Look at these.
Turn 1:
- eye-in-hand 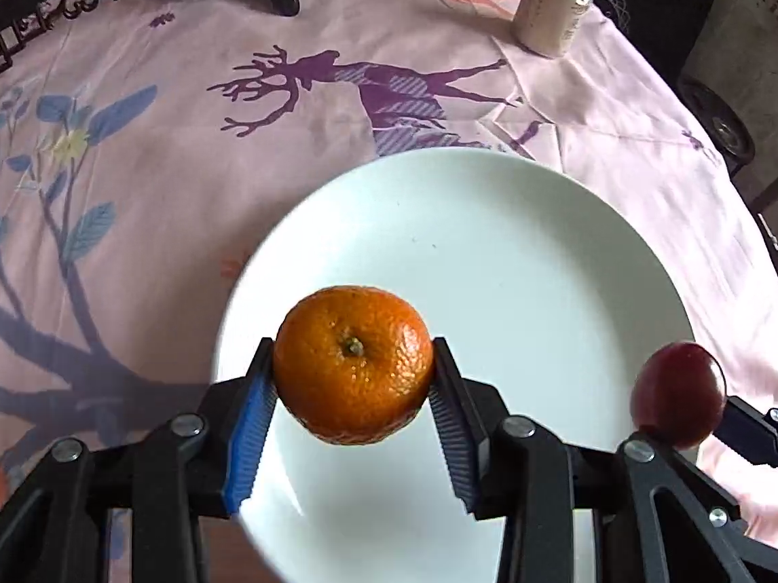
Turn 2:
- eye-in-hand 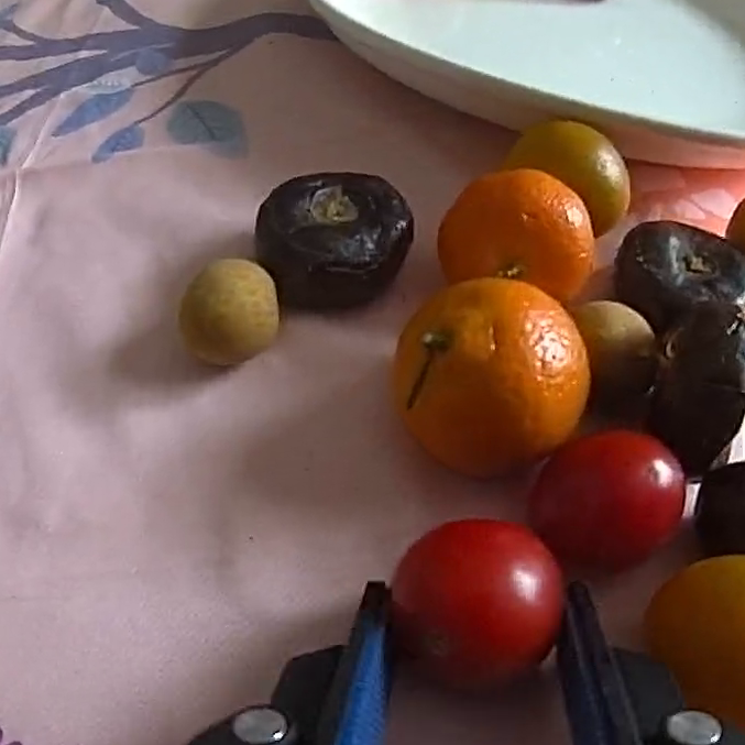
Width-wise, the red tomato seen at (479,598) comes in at 2.8 centimetres.
